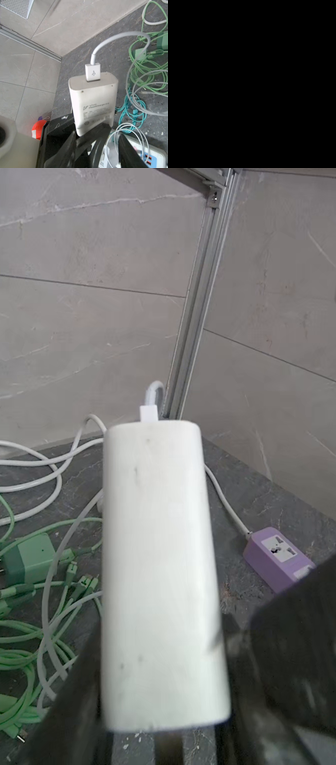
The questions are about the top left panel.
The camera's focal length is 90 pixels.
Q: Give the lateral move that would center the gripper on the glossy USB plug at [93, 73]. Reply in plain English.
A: Roughly 0.1 in to the left.
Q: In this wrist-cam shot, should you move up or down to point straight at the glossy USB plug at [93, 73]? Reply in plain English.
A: In the picture, up.
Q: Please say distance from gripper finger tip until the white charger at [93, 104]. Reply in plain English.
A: That's about 1.3 in.
